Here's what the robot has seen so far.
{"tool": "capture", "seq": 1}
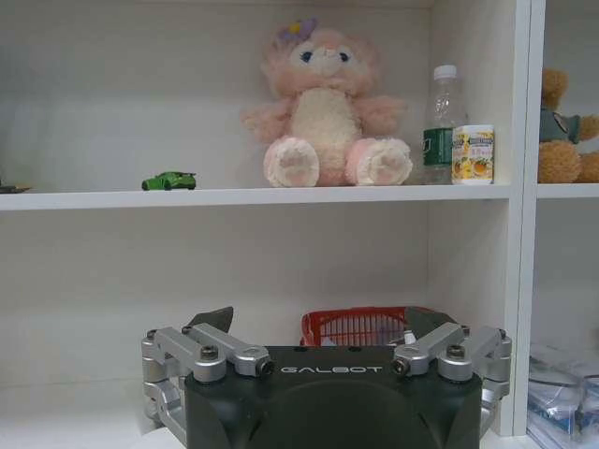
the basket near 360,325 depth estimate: 0.707 m.
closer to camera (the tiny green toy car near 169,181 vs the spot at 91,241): The tiny green toy car near 169,181.
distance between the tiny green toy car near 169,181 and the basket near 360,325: 0.446 m.
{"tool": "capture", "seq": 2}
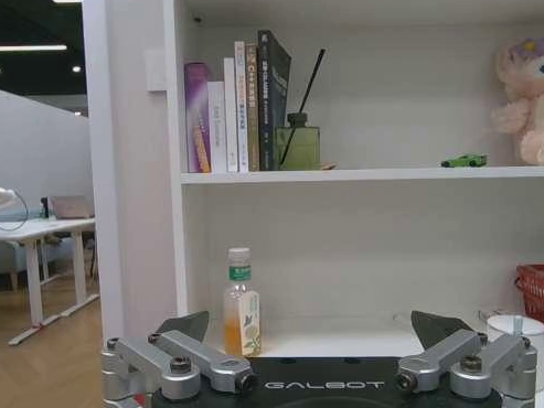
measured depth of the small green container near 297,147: 0.881 m.
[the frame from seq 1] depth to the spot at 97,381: 0.679 m.
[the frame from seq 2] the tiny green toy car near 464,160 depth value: 0.798 m.
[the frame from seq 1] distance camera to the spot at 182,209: 0.666 m.
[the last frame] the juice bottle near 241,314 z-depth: 0.793 m.
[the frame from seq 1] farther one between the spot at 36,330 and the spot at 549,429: The spot at 36,330.
